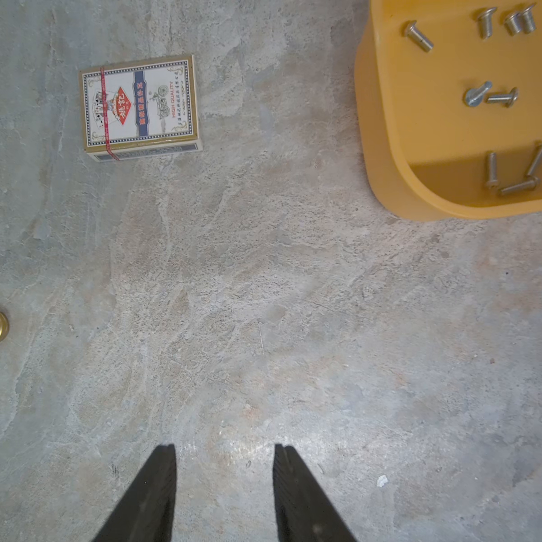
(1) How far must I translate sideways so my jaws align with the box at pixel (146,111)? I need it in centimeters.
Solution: 5.9 left
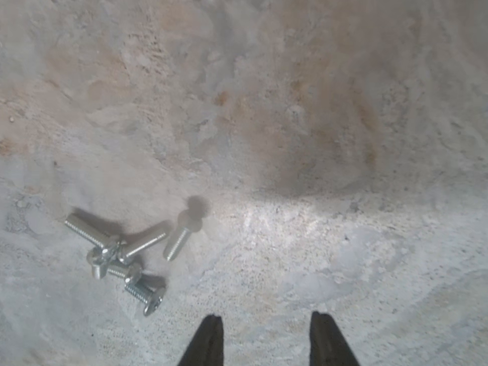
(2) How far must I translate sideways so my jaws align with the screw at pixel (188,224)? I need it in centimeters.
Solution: 3.3 left
